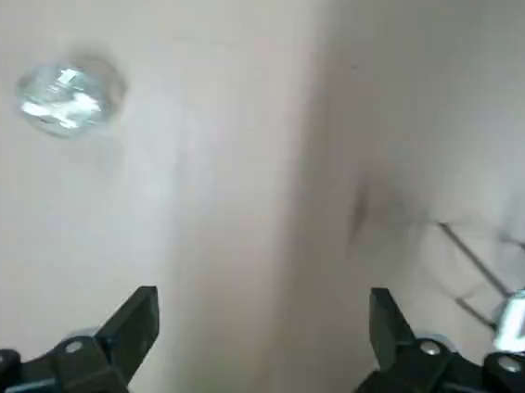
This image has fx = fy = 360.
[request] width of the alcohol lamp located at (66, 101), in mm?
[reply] Approximately 107 millimetres
